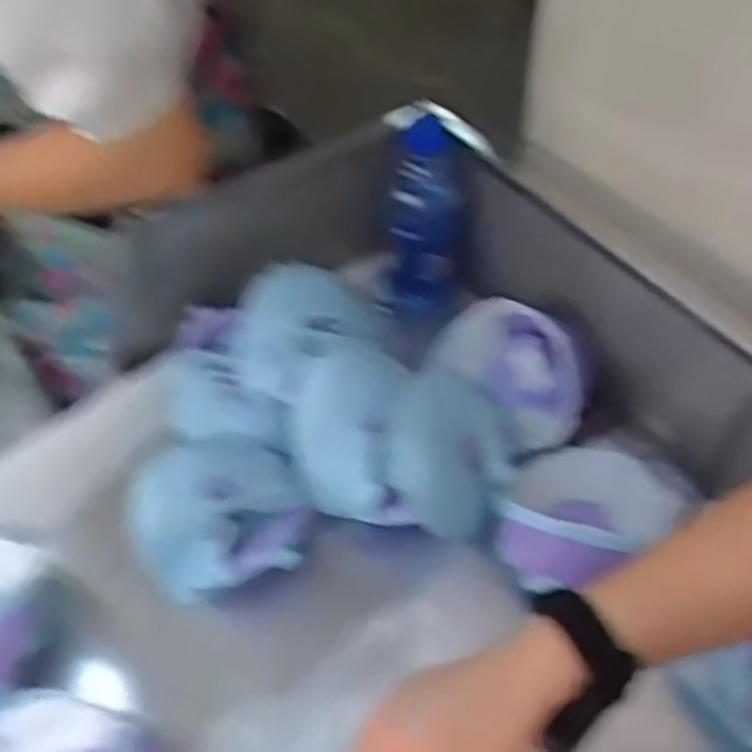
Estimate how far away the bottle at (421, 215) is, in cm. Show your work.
Endpoints: (429, 113), (425, 318)
True size ≈ 20.6 cm
Size in the image = √((429 − 425)² + (318 − 113)²) = 205 px
Focal length ≈ 840 px
Depth = focal length × true size / size in the image = 840 × 20.6 / 205 = 84.4 cm
